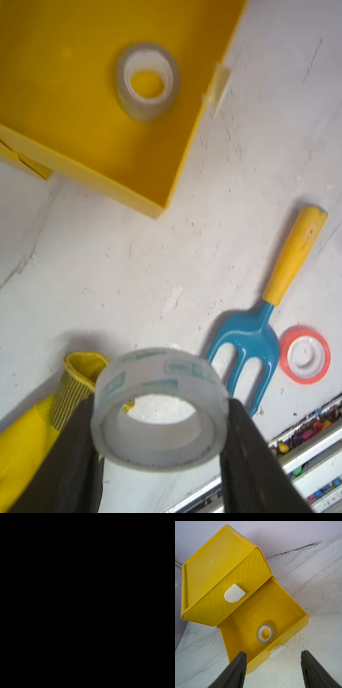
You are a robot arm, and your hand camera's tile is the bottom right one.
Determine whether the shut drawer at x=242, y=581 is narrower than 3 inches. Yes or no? No.
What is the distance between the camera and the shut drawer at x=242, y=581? 19.5 centimetres.
